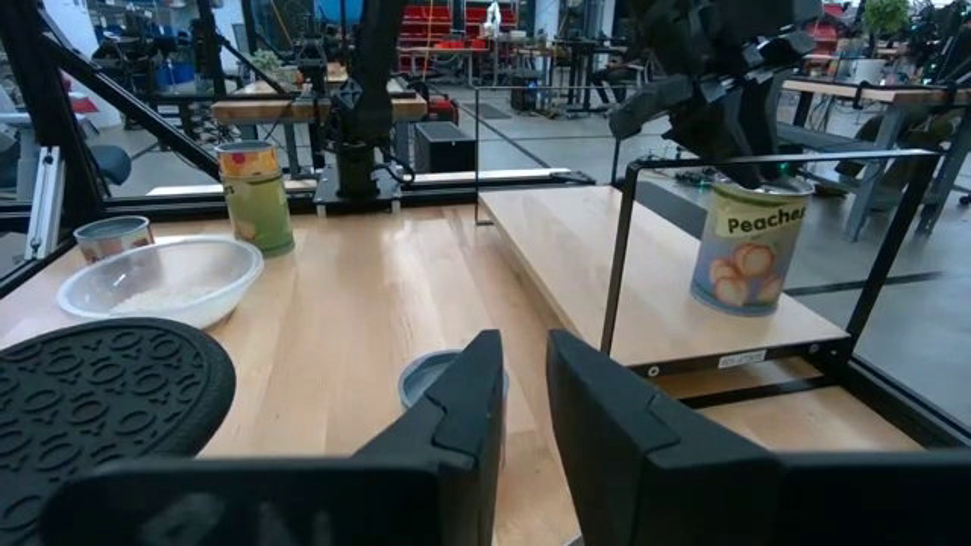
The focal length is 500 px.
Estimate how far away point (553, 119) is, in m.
4.368
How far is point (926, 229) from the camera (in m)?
2.890
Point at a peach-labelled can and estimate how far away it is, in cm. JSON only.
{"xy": [748, 243], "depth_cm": 34.9}
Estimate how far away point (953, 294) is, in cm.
219.1
